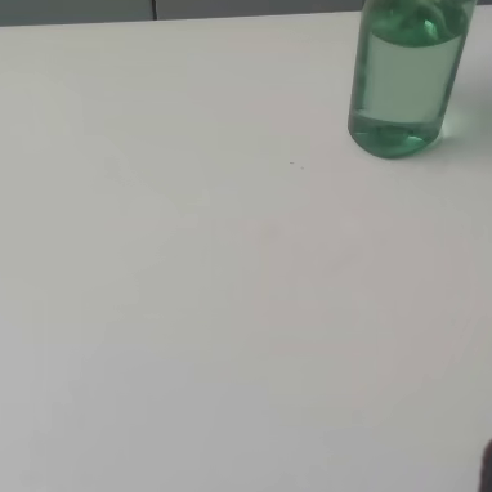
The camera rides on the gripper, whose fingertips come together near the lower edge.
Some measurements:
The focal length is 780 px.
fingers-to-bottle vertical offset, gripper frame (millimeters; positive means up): 44
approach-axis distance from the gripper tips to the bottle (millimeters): 338
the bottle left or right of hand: right
